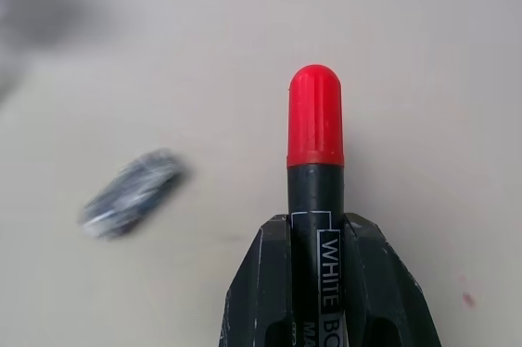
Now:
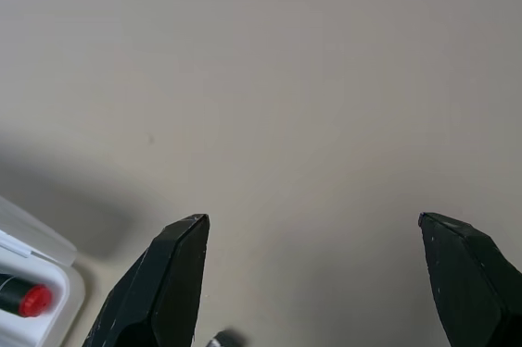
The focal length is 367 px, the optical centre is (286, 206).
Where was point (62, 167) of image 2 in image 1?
out of view
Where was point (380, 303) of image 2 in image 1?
[353, 169]
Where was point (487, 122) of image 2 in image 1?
[507, 17]
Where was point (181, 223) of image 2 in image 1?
on the gripper
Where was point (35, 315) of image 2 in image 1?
out of view
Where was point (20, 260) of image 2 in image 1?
out of view
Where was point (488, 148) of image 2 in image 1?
[501, 43]
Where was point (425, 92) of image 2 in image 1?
out of view
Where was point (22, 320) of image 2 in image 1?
out of view
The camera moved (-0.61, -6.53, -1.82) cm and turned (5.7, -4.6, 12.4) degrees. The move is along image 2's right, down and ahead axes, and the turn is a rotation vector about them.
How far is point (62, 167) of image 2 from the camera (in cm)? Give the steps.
In image 1: out of view, so can't triangulate
Depth by eye ≈ 23.2 cm
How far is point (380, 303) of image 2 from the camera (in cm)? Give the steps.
In image 1: (353, 169)
Lens distortion: small
Without the rotation = (353, 169) rotated by (-5.7, 4.6, -12.4) degrees = (377, 188)
Parallax in y = 188 - 303 = -115 px
Pixels from centre = 188 - 206 = -18 px
Depth = (focal length × move down - pixels from centre × move ahead) / parallax = (367 × (-6.53) - (-18) × (-1.82)) / (-115) = (-2396.51 - 32.76) / (-115) = -2429.27 / (-115) = 21.1 cm
